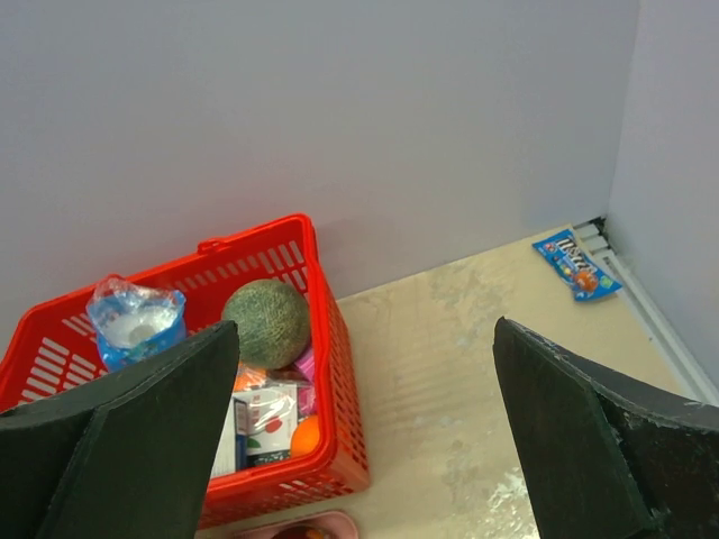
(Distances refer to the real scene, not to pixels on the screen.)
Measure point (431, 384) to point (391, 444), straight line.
100 mm
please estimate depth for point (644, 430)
67 mm
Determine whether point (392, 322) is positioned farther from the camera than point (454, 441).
yep
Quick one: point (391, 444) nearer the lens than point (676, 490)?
nope
